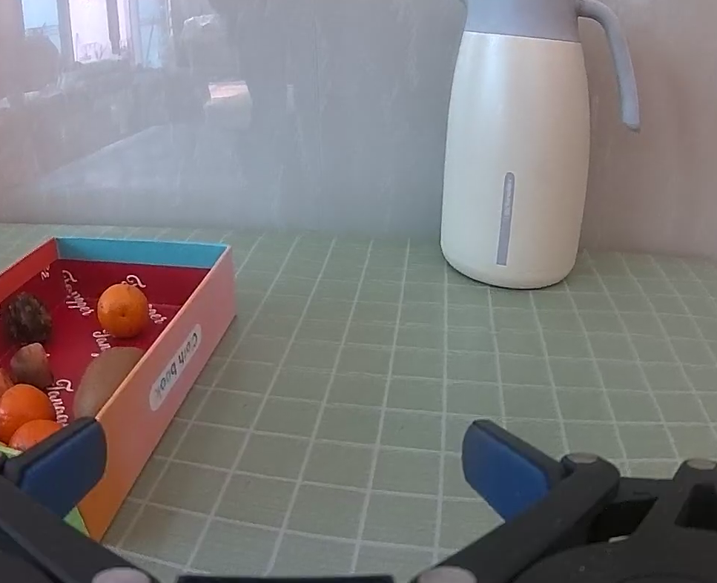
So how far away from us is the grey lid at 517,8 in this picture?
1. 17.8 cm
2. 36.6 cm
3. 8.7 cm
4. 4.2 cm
2. 36.6 cm
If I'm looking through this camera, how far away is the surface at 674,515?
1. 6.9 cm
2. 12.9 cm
1. 6.9 cm
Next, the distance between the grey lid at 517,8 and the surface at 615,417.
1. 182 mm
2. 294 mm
2. 294 mm
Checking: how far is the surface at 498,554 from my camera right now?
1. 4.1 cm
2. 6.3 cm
2. 6.3 cm
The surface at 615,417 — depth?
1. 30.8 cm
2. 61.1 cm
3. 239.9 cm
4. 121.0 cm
1. 30.8 cm
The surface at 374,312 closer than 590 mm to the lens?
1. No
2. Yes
2. Yes
